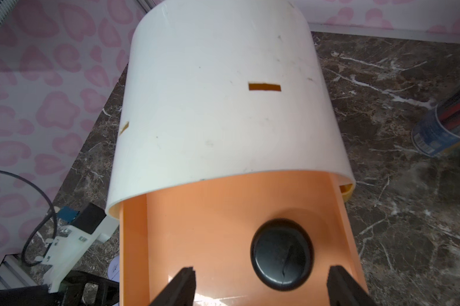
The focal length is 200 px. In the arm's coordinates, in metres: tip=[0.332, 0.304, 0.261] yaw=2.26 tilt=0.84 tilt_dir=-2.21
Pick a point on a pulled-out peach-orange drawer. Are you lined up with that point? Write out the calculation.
Pulled-out peach-orange drawer: pixel (211, 234)
Where the gripper would land if it went straight down: (278, 267)
Error right in the picture: about -0.063 m
Error up in the picture: about 0.022 m
Picture right, in the arm's axes = (cos(yaw), sin(yaw)) = (cos(2.26), sin(2.26)) = (-0.636, 0.772)
Picture up, in the arm's axes = (-sin(yaw), cos(yaw)) = (-0.772, -0.636)
Move = error right * picture right + error up * picture up = -0.063 * (-0.636, 0.772) + 0.022 * (-0.772, -0.636) = (0.023, -0.063) m
New position = tip + move = (0.332, 0.304) + (0.023, -0.063) = (0.355, 0.241) m
Length of the move = sqrt(0.023^2 + (-0.063)^2) = 0.067 m
Lined up (within 0.02 m)? 0.067 >= 0.02, so no
